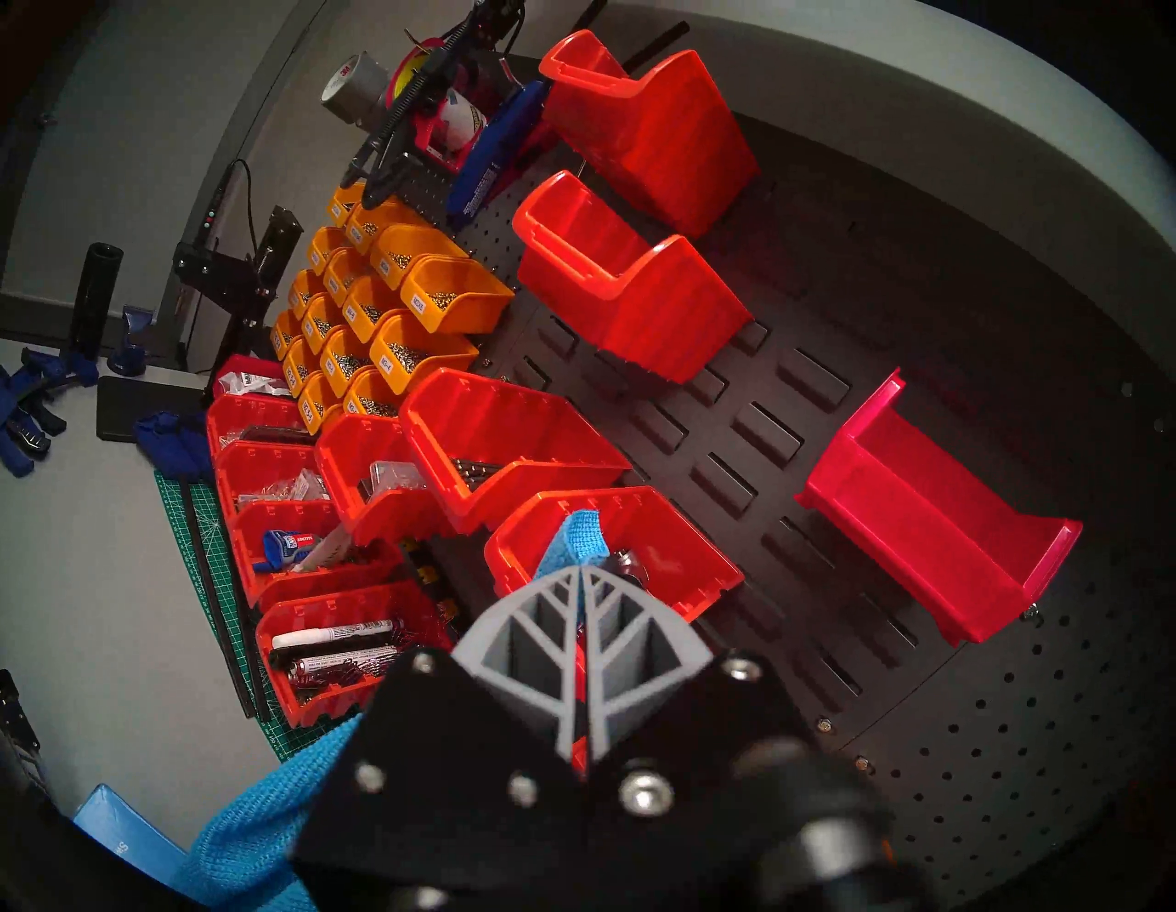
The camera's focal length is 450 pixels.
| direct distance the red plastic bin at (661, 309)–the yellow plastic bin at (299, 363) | 612 millimetres |
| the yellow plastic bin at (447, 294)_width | 110 millimetres |
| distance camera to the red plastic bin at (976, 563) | 149 millimetres |
